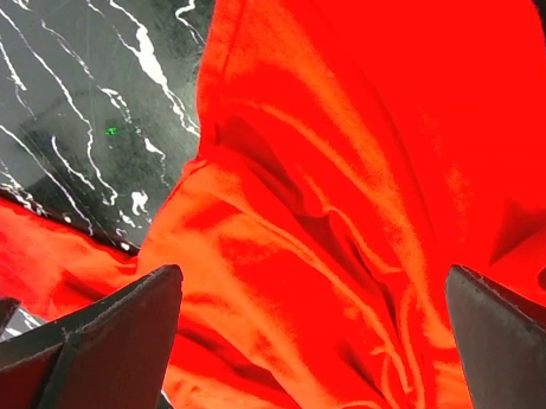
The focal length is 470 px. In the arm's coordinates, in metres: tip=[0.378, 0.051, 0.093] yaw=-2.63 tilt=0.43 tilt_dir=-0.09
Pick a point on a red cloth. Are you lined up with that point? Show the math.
Red cloth: at (381, 145)
Where the gripper would land: (373, 164)
Error right in the picture ≈ 0.002 m
Error up in the picture ≈ 0.009 m
Picture right, in the arm's axes = (cos(yaw), sin(yaw)) = (cos(-2.63), sin(-2.63)) = (-0.872, -0.490)
Picture up, in the arm's axes = (-sin(yaw), cos(yaw)) = (0.490, -0.872)
Move = error right × picture right + error up × picture up = 0.002 × (-0.872, -0.490) + 0.009 × (0.490, -0.872) = (0.003, -0.009) m
New position = tip + move = (0.378, 0.051) + (0.003, -0.009) = (0.381, 0.042) m
Length of the move = √(0.003² + (-0.009)²) = 0.009 m
Lined up (within 0.02 m)? 0.009 < 0.02, so yes
